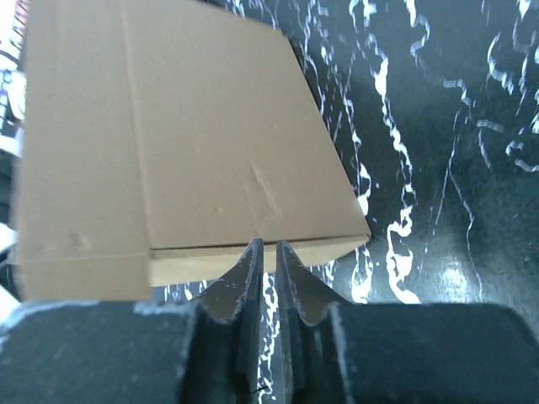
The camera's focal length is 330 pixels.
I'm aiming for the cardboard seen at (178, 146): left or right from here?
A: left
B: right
A
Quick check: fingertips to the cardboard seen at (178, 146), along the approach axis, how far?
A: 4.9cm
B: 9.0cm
B
